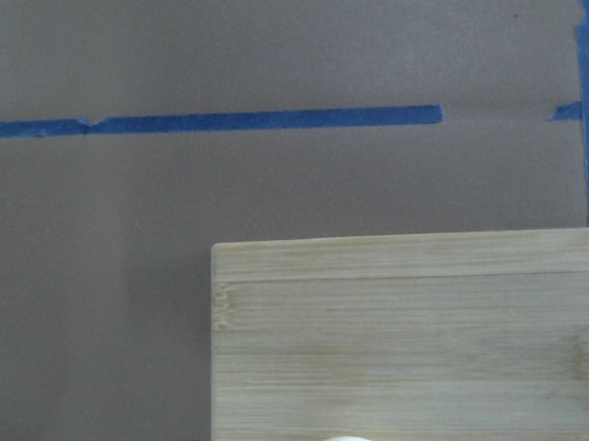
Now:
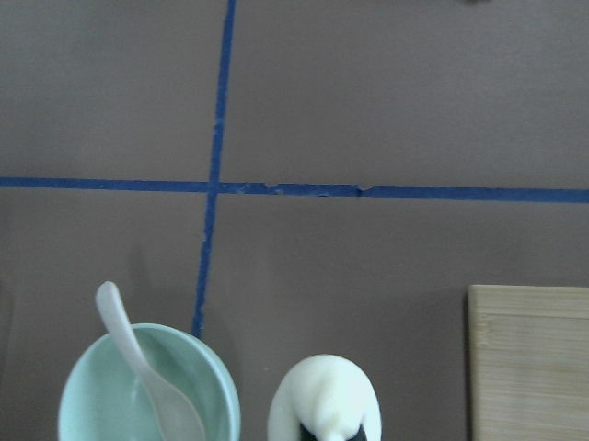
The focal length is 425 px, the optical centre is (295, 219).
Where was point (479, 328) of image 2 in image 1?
[218, 302]
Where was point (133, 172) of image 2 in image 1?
out of view
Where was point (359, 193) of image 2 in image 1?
[86, 129]
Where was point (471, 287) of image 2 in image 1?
[213, 247]
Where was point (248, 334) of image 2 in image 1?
out of view
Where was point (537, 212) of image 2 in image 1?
[307, 142]
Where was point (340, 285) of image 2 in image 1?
[60, 256]
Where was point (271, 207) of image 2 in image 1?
out of view
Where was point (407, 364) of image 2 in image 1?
[141, 358]
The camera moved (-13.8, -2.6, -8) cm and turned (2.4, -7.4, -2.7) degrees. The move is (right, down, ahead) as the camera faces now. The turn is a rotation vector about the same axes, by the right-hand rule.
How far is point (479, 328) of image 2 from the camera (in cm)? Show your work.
Match in image 1: (218, 302)
Lens distortion: small
Without the rotation = (218, 302) rotated by (-2.4, 7.4, 2.7) degrees = (269, 317)
Parallax in x = 269 - 479 = -210 px
Pixels from centre = 269 - 295 = -26 px
Depth = (focal length * move right - pixels from centre * move ahead) / parallax = (425 * (-13.8) - (-26) * (-8)) / (-210) = (-5865 - 208) / (-210) = -6073 / (-210) = 28.9 cm
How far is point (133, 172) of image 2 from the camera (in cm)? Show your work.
Match in image 1: out of view, so can't triangulate
Depth by eye: about 39.7 cm
